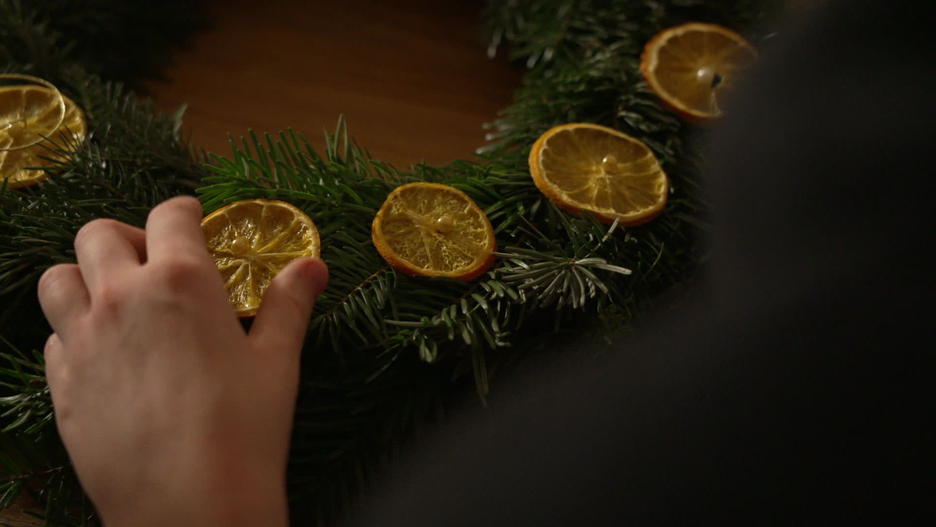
What is the real-world size of the dried orange slice at column 599, row 173 at its longest (centimetres)?
6.3cm

